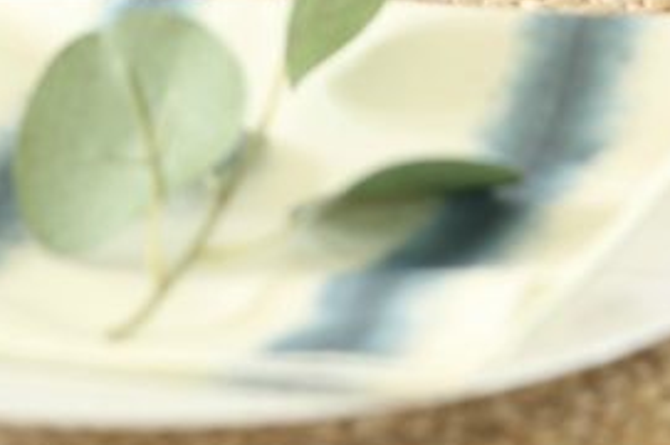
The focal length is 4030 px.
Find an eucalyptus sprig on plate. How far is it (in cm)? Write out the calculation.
Position in the image: (201, 127)
Endpoints: (18, 181), (498, 156)
Span in the image = sqrt((498 - 18)^2 + (181 - 156)^2) = 481 px
True span ≈ 9.9 cm
Distance = focal length * true span / span in the image = 4030 * 9.9 / 481 = 82.9 cm
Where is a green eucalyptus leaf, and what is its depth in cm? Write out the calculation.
Position in the image: (124, 127)
Endpoints: (28, 226), (216, 35)
Span in the image = sqrt((216 - 28)^2 + (226 - 35)^2) = 268 px
True span ≈ 5.5 cm
Distance = focal length * true span / span in the image = 4030 * 5.5 / 268 = 82.7 cm
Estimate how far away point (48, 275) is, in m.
0.82
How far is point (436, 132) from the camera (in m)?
0.88
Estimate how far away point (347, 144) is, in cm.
87.1
